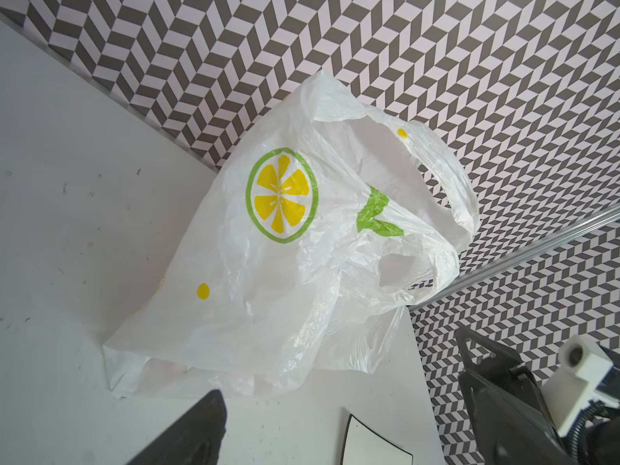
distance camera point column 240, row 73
452 millimeters

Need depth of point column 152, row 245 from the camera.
386 millimeters

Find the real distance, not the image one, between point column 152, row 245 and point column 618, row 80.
832 millimeters

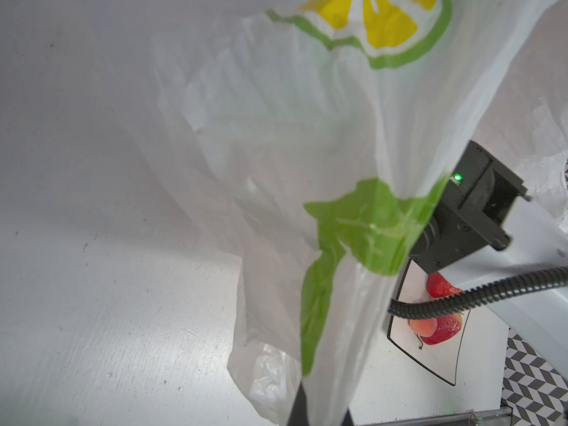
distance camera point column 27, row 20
202 millimeters

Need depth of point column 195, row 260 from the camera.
242 millimeters

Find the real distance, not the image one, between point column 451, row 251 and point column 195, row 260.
213 millimeters

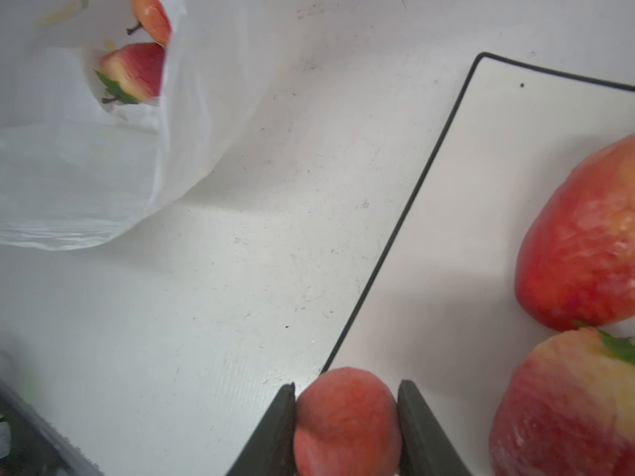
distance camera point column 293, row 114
218 millimeters

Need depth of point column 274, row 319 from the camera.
181 millimeters

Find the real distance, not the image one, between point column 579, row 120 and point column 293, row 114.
179 millimeters

